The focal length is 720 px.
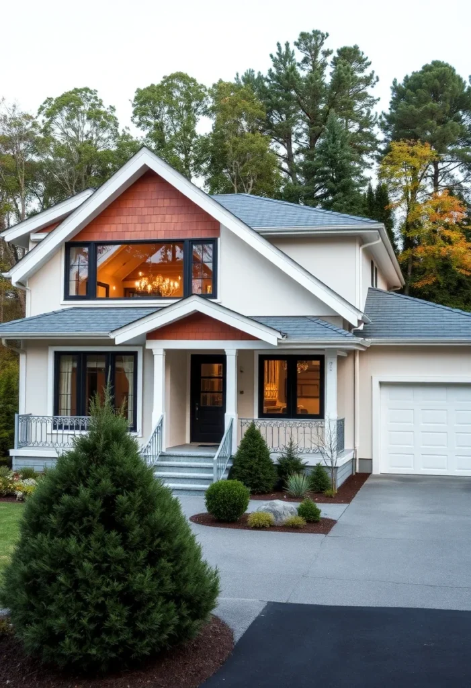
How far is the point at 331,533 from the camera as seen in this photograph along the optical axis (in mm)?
10555

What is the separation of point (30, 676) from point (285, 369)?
11.3 meters

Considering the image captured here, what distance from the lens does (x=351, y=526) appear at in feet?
36.2

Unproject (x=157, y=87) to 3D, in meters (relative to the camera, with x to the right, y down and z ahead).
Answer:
(-4.57, -15.06, 42.22)

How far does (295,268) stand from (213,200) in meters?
2.44

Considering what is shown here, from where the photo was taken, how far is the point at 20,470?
15141 mm

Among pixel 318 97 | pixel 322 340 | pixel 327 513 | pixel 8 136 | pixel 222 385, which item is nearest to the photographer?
pixel 327 513

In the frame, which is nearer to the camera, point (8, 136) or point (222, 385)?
point (222, 385)

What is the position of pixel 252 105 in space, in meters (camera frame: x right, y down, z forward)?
(0.95, -13.54, 40.81)

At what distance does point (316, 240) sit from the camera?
17047 millimetres

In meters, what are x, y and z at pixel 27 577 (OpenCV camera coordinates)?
(-1.51, 1.69, 5.22)

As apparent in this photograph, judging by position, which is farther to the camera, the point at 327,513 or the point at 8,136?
the point at 8,136

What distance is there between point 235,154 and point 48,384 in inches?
1023

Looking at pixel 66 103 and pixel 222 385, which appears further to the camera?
pixel 66 103

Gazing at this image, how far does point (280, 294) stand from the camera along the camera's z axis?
16016 mm

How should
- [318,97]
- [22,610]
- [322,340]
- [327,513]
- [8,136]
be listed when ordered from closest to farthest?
[22,610] < [327,513] < [322,340] < [8,136] < [318,97]

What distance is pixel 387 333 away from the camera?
16625 millimetres

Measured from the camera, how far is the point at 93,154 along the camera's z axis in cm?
3888

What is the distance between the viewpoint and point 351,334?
14.5 m

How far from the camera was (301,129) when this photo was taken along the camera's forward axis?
43.9 meters

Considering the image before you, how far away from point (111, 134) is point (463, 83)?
20.5 m

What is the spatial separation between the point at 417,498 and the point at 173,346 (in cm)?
572

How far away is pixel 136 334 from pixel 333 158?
2572cm
